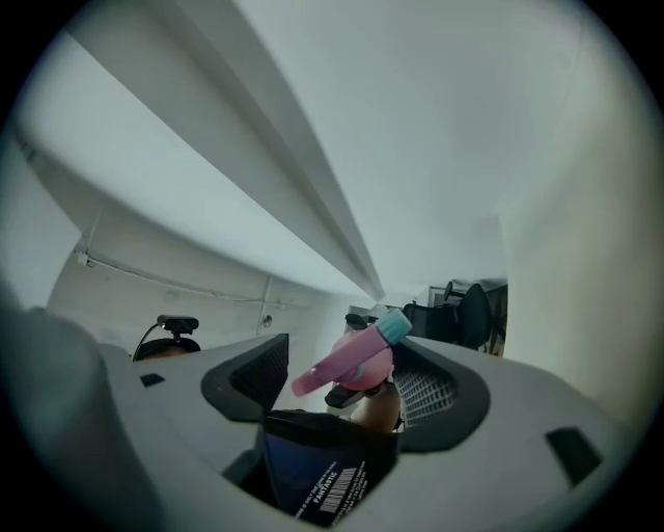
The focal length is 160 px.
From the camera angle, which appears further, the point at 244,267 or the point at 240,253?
the point at 244,267

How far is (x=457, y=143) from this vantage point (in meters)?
0.250

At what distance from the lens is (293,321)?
11.275ft

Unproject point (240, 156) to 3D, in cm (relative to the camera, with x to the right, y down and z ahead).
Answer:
(-23.8, -26.4, 30.8)

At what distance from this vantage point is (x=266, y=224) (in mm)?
516

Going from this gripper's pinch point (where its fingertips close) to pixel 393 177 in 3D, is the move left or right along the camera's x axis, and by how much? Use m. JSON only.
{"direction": "right", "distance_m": 0.176}

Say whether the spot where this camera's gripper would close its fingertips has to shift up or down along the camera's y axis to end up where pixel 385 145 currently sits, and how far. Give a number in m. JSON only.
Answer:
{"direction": "up", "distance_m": 0.340}

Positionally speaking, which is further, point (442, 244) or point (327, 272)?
point (327, 272)

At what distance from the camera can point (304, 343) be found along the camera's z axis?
352.1cm

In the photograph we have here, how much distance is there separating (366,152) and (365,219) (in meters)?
0.339

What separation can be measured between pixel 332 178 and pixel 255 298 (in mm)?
2362

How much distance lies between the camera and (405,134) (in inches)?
10.94

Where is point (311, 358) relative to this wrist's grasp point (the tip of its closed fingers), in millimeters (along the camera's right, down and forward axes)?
(-574, 2212, 3226)

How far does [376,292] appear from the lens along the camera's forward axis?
2.497m

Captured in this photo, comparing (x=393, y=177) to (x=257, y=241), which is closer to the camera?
(x=393, y=177)

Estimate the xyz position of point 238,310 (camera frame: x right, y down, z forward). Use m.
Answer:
(-1.560, 0.749, 2.192)

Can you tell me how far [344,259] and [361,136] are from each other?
79.6 centimetres

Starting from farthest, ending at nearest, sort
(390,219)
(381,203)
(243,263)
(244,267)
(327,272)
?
(244,267) > (243,263) > (327,272) > (390,219) > (381,203)

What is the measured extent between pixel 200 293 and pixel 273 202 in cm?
179.6

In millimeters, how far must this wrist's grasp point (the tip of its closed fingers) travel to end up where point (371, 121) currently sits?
408

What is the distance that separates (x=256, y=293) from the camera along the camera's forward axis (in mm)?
2308

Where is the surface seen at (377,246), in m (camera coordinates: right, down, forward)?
(0.247, -0.098, 0.928)

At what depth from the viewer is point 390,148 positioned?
32.4 centimetres

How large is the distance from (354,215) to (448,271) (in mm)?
903

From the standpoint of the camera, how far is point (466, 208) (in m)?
0.428

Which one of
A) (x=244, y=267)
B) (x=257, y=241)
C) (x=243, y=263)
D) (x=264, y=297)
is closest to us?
(x=257, y=241)

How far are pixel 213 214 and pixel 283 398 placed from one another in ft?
15.246
